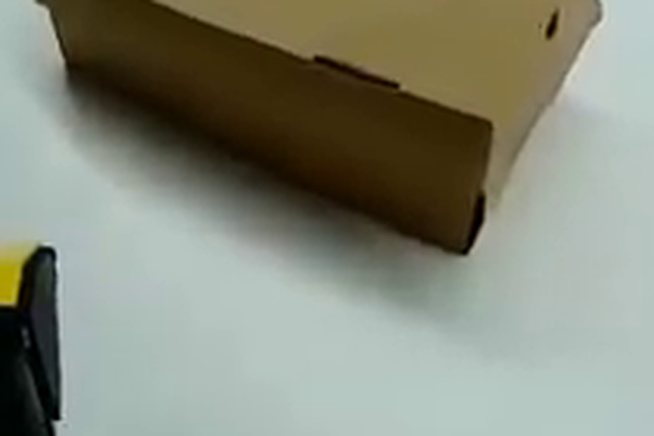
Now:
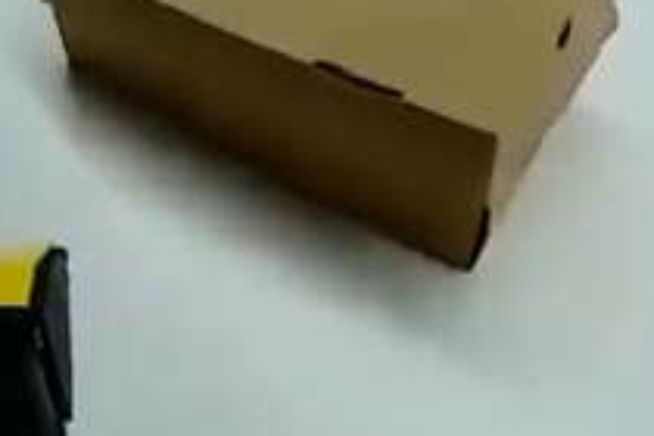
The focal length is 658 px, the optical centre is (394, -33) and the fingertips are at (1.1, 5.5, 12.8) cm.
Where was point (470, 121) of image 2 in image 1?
[467, 109]
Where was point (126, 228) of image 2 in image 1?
[128, 225]
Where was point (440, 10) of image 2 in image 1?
[431, 6]
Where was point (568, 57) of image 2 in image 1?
[555, 48]
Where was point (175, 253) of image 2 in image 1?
[177, 247]
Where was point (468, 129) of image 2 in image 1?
[465, 116]
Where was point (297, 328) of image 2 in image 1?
[300, 316]
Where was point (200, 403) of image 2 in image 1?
[206, 392]
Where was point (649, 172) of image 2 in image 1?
[635, 163]
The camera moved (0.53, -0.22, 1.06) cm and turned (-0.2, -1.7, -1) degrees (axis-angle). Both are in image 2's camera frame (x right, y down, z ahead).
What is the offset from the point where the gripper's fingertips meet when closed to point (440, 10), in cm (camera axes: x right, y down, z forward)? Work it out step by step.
Same point in image 1: (431, 6)
Lens distortion: small
Corrected for the turn = (431, 6) rotated by (0.2, 1.7, 1) degrees = (450, 5)
Disparity in x = 450 - 440 = 10 px
Pixels from centre = 450 - 394 = 56 px
Depth = (focal length * move right - pixels from centre * move ahead) / disparity = (658 * 0.53 - 56 * 1.06) / 10 = (348.74 - 59.36) / 10 = 289.38 / 10 = 28.9 cm
Right of the camera = (x - centre x) * depth / focal length = (440 - 394) * 28.9 / 658 = 2.0 cm
Down from the camera = (y - centre y) * depth / focal length = (10 - (-33)) * 28.9 / 658 = 1.9 cm
Offset = (right, down, depth) - fingertips = (2.0, 1.9, 28.9) - (1.1, 5.5, 12.8) = (0.9, -3.6, 16.1) cm
Between the fingers? no
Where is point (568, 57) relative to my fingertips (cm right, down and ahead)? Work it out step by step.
Same point in image 1: (555, 48)
Lens distortion: small
Corrected for the turn = (555, 48) rotated by (0.2, 1.7, 1) degrees = (574, 49)
Disparity in y = 49 - 57 = -8 px, too small to triangulate
Depth ~ 29.1 cm
Right of the camera ~ 7.9 cm
Down from the camera ~ 4.1 cm
Offset = (right, down, depth) - fingertips = (7.9, 4.1, 29.1) - (1.1, 5.5, 12.8) = (6.8, -1.4, 16.3) cm
Between the fingers? no
